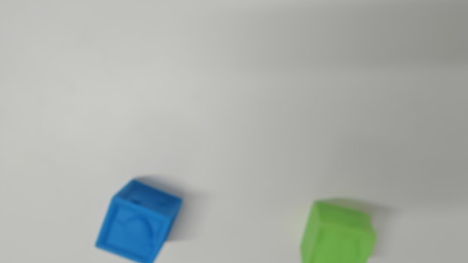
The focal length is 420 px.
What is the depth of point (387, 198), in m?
0.424
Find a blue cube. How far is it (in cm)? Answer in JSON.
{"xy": [139, 222], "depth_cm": 37.9}
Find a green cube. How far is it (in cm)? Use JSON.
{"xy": [337, 241], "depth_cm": 38.5}
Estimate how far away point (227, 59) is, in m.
0.383
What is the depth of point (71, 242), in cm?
44.2
